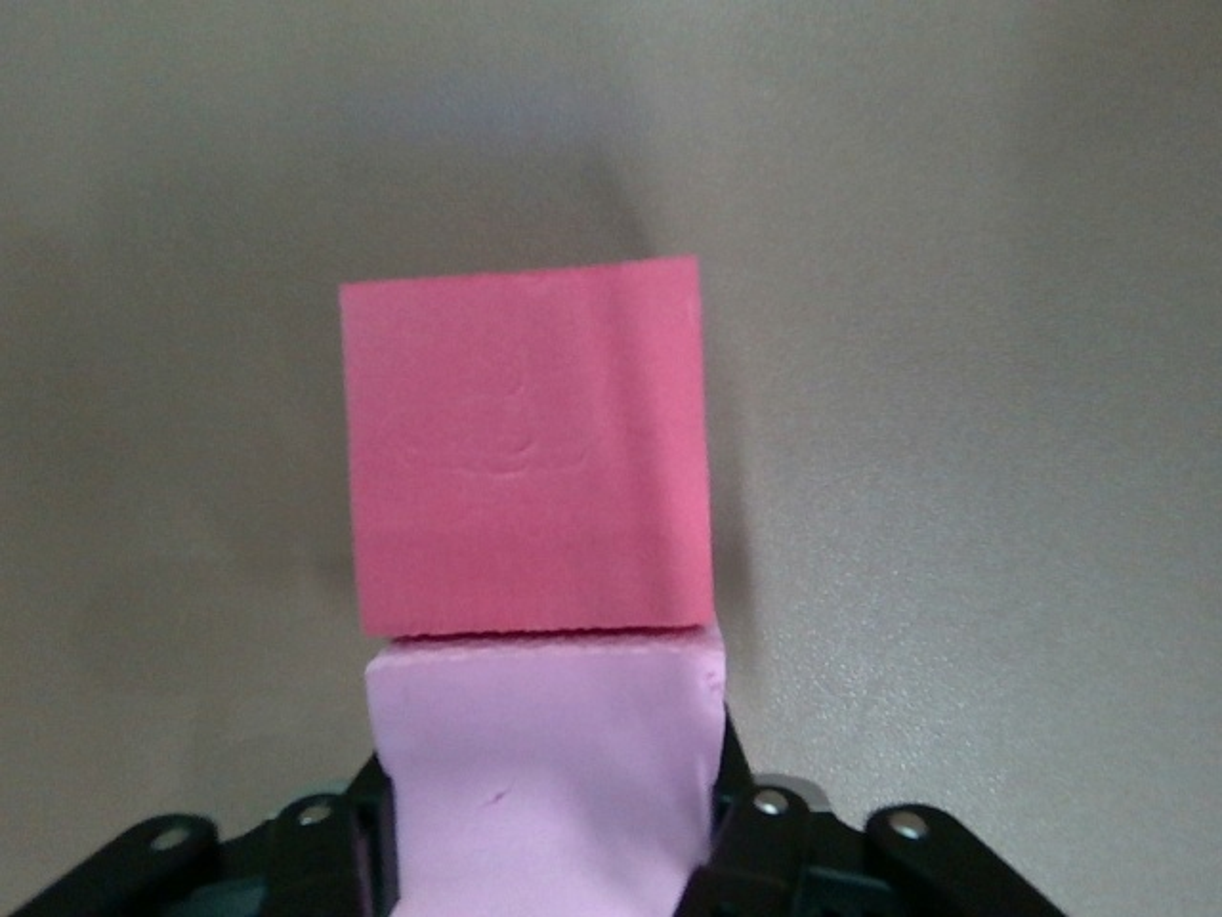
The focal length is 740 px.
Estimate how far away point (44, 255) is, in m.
0.19
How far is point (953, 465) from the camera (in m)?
0.17
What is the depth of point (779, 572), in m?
0.18
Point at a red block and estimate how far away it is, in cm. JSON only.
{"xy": [526, 469], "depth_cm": 12.7}
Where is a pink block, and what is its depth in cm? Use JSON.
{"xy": [547, 746], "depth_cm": 12.7}
